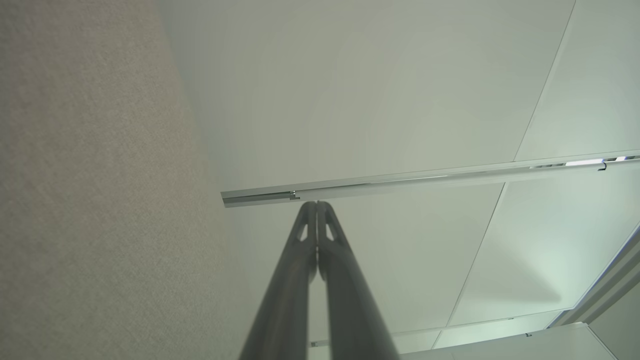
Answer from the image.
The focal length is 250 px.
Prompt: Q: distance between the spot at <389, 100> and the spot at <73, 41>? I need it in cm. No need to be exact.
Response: about 36 centimeters

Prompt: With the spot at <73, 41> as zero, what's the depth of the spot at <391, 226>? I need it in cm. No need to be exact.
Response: about 38 centimeters

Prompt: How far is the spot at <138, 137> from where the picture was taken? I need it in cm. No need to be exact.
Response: about 21 centimeters

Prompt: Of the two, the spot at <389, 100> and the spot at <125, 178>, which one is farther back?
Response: the spot at <389, 100>

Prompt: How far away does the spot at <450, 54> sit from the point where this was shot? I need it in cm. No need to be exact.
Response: about 36 centimeters

